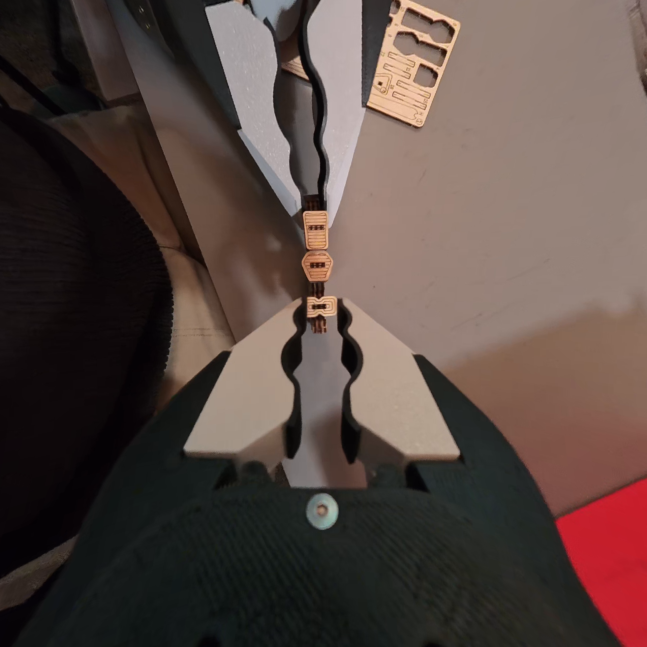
The depth of the end plate at (321, 308) is 170mm.
The depth of pixel (393, 305) is 209mm.
The depth of pixel (186, 194) is 200mm.
The depth of pixel (178, 181) is 200mm.
